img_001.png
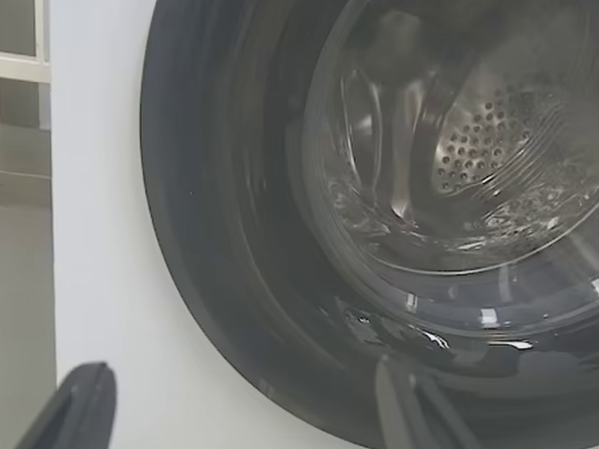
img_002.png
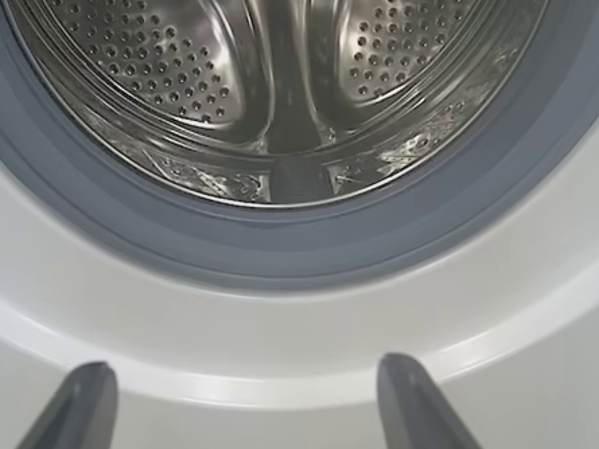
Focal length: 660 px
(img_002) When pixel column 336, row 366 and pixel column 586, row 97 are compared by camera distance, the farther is pixel column 336, row 366.
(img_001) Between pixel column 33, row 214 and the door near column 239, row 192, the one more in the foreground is the door near column 239, row 192.
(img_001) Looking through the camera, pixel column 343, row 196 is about 0.458 metres away.
